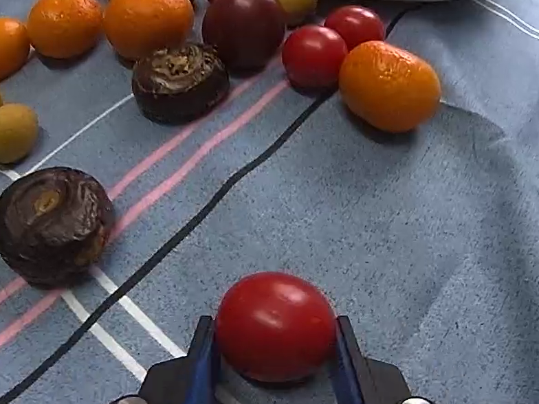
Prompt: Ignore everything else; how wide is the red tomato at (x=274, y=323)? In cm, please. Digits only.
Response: 3.2

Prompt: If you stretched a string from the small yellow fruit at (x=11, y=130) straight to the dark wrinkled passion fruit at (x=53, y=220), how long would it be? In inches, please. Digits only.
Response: 2.4

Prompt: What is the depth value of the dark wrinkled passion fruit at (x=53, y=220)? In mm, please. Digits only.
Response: 121

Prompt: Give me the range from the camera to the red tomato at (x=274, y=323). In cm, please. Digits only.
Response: 10.3

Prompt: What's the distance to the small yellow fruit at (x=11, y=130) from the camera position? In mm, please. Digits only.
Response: 149

